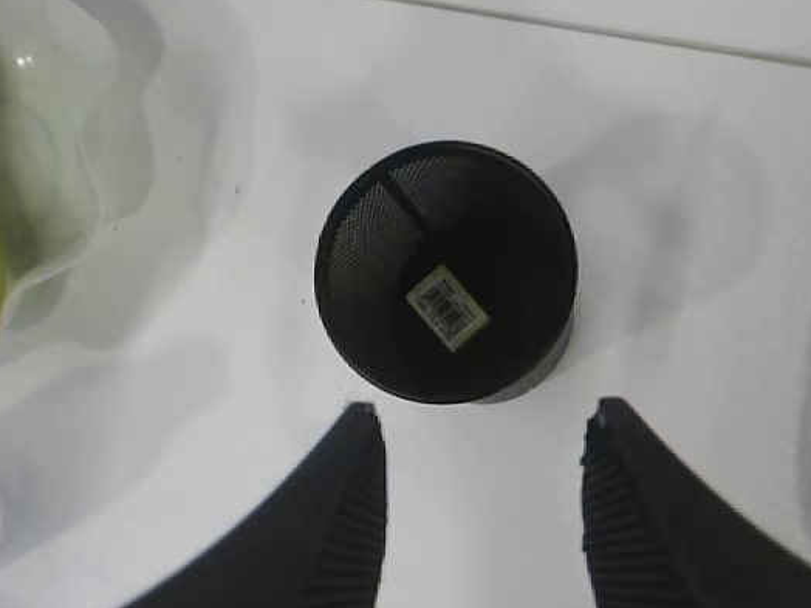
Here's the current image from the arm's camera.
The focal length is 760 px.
**So how long's the small white barcoded block, in millimeters? Reply in plain English.**
In real life, the small white barcoded block is about 34 mm long.

**gripper aperture needed for the small white barcoded block, in millimeters? Reply in plain English.**
The breadth of the small white barcoded block is about 23 mm.

